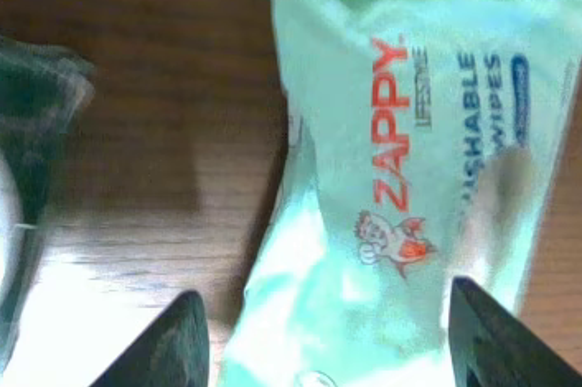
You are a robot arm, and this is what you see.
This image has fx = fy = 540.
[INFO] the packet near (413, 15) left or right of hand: right
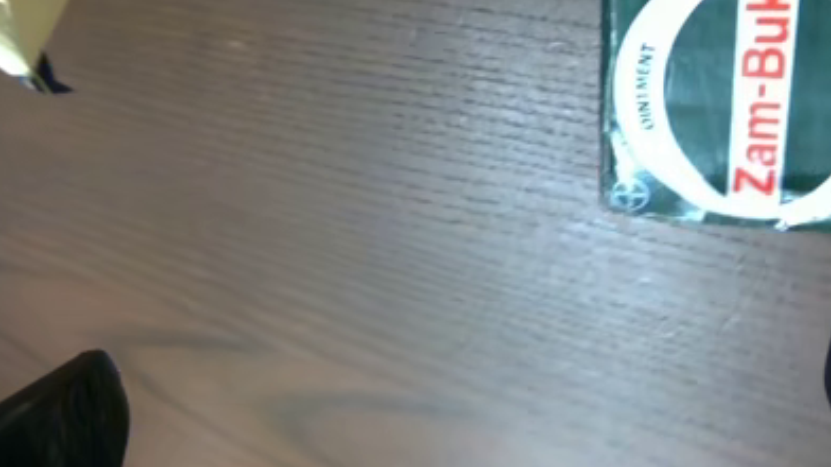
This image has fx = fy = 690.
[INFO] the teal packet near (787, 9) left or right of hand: right
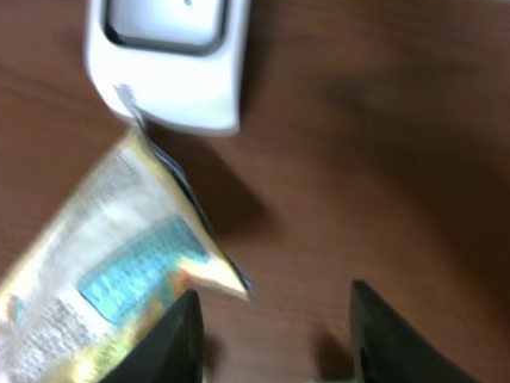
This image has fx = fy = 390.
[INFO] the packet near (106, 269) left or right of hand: left
